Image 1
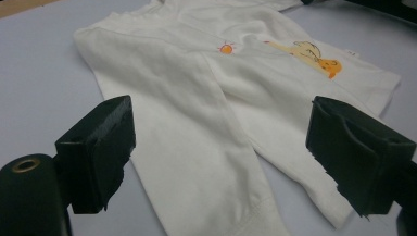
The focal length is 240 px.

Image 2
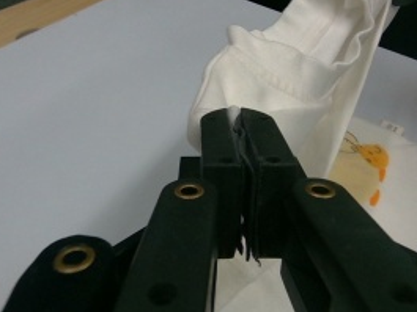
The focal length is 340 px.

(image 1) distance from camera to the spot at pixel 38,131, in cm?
about 18.5 cm
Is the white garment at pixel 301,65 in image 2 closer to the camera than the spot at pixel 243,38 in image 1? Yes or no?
yes
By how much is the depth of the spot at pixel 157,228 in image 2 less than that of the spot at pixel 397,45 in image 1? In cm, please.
29.7 cm
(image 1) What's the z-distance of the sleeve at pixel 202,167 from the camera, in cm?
about 18.0 cm
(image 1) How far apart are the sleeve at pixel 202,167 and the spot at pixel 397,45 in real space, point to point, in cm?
about 37.3 cm
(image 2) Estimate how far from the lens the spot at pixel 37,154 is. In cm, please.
about 25.6 cm
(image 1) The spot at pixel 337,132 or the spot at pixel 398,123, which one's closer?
the spot at pixel 337,132
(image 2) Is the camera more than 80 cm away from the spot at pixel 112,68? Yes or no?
no
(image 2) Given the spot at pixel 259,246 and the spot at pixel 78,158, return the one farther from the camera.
the spot at pixel 78,158
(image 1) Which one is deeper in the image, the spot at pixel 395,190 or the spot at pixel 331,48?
the spot at pixel 331,48
